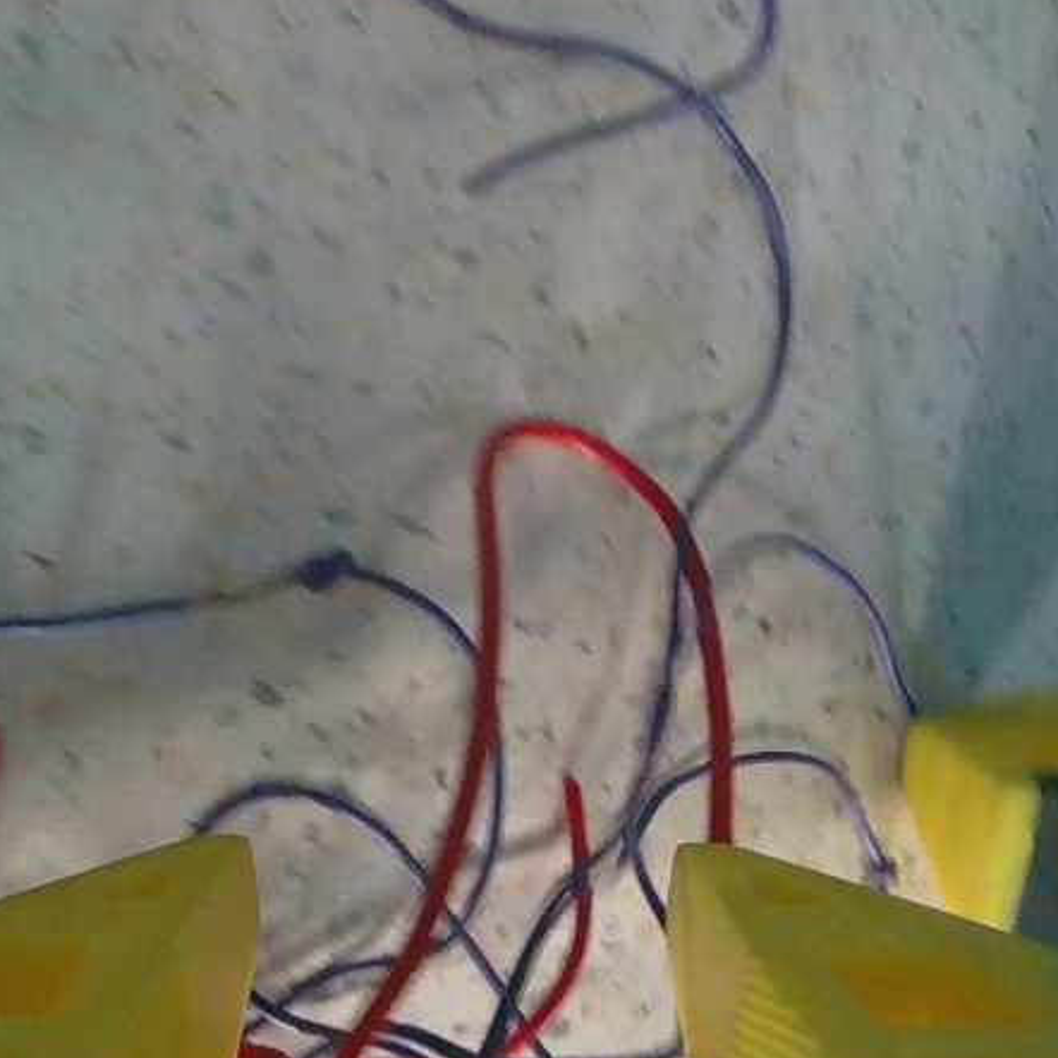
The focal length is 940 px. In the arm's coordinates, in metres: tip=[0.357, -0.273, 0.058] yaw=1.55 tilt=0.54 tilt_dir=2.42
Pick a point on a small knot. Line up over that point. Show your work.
Small knot: pixel (317, 573)
Spot straight below the gripper: (351, 767)
Offset right in the image ≈ -0.005 m
Offset up in the image ≈ 0.028 m
Image right, in the arm's axes = (cos(yaw), sin(yaw)) = (cos(1.55), sin(1.55)) = (0.021, 1.000)
Image up, in the arm's axes = (-sin(yaw), cos(yaw)) = (-1.000, 0.021)
Move = offset right × image right + offset up × image up = -0.005 × (0.021, 1.000) + 0.028 × (-1.000, 0.021) = (-0.028, -0.004) m
Goal = tip + move = (0.357, -0.273) + (-0.028, -0.004) = (0.329, -0.277) m
Length of the move = √((-0.028)² + (-0.004)²) = 0.028 m
Lined up before the move (within 0.02 m)? 0.028 ≥ 0.02, so no
